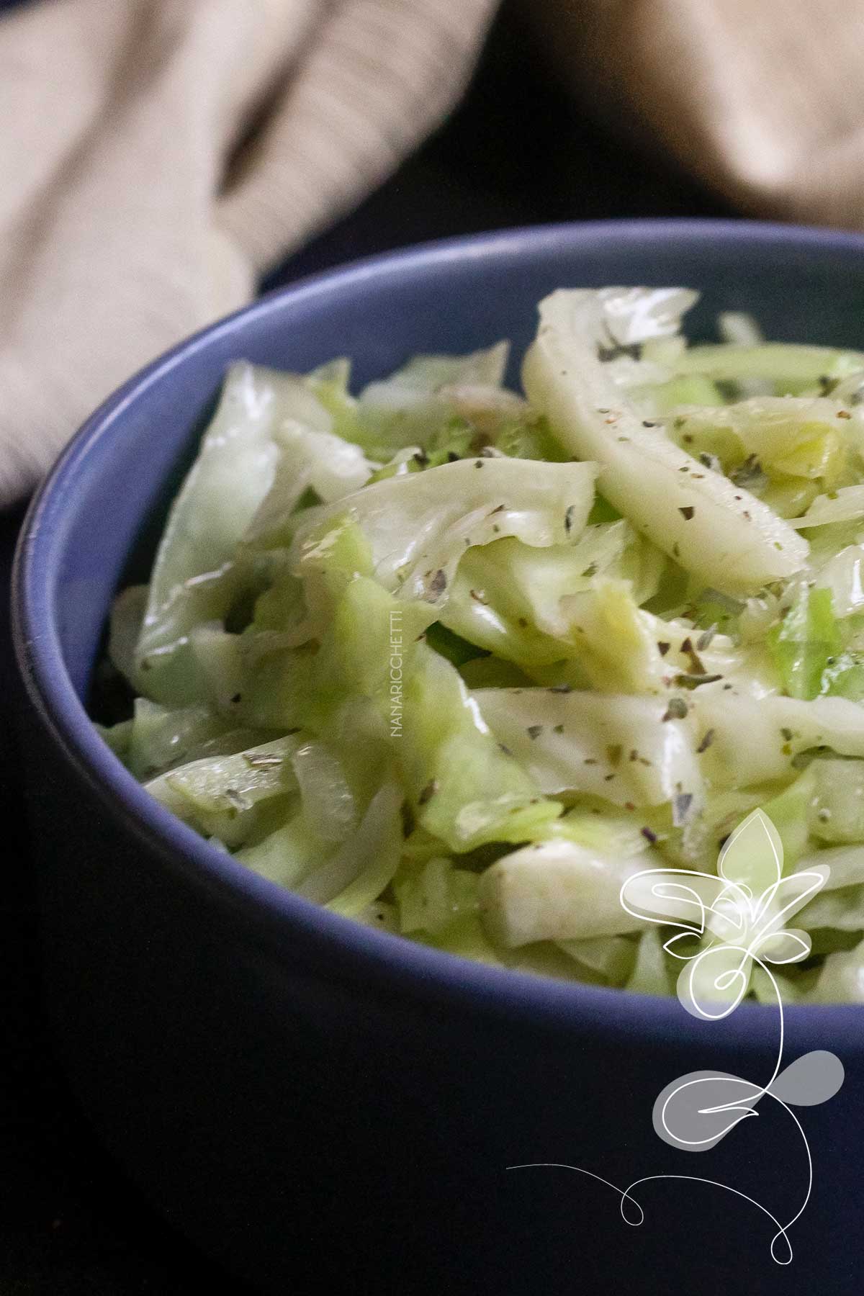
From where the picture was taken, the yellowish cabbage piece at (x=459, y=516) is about 32.7 centimetres away.
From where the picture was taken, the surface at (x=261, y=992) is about 27.3 centimetres away.
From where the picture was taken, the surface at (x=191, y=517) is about 39.3 centimetres away.
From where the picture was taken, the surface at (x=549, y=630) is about 30.7 centimetres away.
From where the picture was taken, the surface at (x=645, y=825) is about 29.5 centimetres away.
